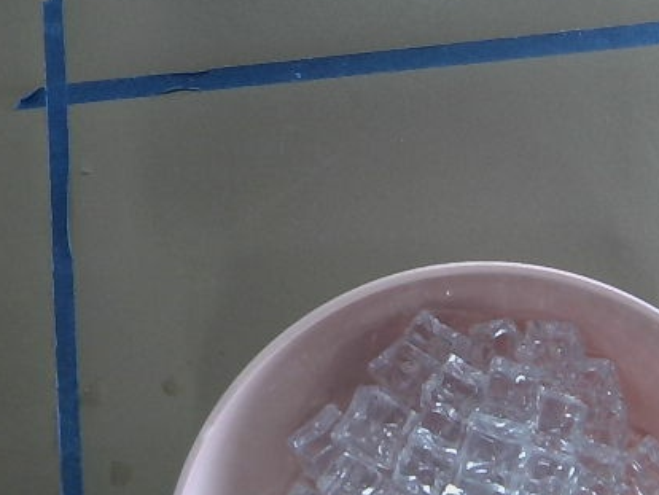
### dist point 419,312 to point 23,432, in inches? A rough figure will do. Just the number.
8

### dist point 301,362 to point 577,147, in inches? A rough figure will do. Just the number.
6

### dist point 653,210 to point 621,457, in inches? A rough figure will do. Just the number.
4

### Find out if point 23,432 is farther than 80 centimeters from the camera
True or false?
false

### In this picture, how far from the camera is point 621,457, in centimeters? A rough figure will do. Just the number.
28

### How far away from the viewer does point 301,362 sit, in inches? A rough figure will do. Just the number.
10

